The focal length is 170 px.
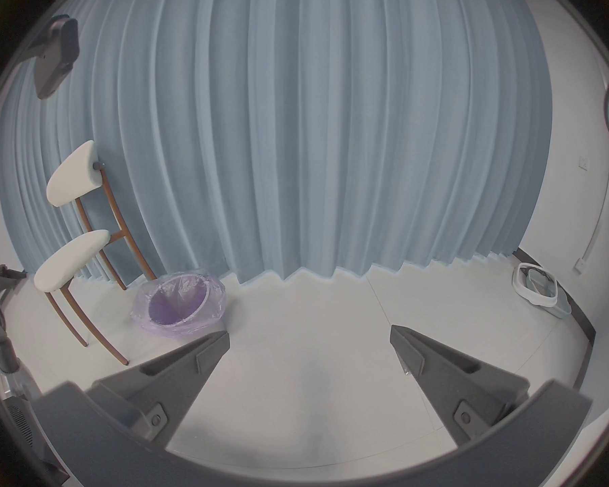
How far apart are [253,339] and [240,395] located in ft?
0.698

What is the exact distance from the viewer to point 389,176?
599 mm

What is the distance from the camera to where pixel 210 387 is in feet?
1.395

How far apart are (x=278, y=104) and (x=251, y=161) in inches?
8.88

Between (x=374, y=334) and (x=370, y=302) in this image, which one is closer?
(x=374, y=334)

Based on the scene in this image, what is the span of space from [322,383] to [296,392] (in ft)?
0.273

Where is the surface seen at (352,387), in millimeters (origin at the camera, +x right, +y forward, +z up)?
(144, 424, -440)

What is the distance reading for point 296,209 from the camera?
2.330 feet

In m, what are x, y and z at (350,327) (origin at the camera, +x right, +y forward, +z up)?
(0.175, 0.609, -0.319)

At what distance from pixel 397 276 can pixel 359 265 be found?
20.9 centimetres

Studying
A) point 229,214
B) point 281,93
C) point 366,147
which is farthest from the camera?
point 229,214

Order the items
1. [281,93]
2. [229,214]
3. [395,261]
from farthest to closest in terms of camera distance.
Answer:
[395,261], [229,214], [281,93]

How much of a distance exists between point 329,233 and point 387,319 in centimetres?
42.2

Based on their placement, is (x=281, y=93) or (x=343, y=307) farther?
(x=343, y=307)

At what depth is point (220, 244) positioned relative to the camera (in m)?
0.810

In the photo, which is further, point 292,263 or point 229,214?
point 292,263

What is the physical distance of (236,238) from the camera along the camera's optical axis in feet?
2.331

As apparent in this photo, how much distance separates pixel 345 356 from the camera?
0.516 metres

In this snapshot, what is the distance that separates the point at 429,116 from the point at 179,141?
2.978ft

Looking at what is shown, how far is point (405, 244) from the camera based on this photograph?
2.474ft

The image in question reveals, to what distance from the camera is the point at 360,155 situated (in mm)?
566

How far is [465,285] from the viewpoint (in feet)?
2.223

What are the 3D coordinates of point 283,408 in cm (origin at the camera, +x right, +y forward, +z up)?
(-6.6, 38.7, -48.0)
